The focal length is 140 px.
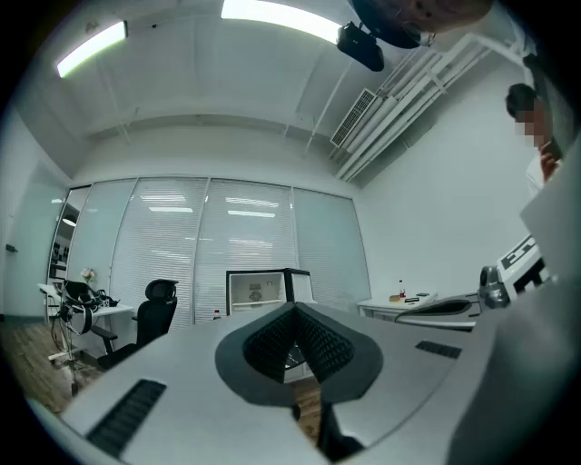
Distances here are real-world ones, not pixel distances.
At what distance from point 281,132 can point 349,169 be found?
4.481 feet

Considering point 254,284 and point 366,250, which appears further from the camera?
point 366,250

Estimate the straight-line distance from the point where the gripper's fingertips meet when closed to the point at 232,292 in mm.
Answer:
968

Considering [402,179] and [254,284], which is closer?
[254,284]

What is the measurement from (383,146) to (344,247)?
4.940 ft

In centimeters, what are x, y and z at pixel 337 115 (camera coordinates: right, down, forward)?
(71.4, -185.0, 169.9)

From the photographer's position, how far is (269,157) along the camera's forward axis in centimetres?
192.0

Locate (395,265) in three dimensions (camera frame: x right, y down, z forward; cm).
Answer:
(133.6, 41.4, 149.9)

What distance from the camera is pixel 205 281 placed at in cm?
117.8

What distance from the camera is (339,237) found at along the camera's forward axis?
184.4 cm

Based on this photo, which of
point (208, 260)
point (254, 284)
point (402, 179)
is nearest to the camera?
point (254, 284)

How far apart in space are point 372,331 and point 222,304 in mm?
1455

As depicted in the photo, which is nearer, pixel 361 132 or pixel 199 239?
pixel 199 239

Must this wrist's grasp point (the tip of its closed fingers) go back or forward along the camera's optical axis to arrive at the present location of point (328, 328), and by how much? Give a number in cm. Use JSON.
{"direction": "back", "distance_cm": 4.0}

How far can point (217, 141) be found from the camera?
174.1 centimetres

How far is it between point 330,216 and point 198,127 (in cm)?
266.3

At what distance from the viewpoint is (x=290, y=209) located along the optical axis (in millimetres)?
1748

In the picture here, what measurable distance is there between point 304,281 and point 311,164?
6.173 feet

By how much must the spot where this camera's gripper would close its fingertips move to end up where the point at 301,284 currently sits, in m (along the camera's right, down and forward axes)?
(0.075, 0.364, 0.966)

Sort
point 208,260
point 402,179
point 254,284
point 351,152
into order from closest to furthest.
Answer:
point 254,284, point 208,260, point 402,179, point 351,152

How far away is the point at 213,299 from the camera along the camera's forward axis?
114.9 centimetres

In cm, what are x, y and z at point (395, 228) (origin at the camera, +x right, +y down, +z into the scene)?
(137.3, -6.9, 156.4)

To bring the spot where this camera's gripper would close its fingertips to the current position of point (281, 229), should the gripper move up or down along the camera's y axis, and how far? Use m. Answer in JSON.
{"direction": "up", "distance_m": 0.104}

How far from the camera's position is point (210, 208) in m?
1.426

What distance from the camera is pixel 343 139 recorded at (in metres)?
1.629

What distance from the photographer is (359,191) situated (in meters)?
2.287

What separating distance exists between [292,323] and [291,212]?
167.6 centimetres
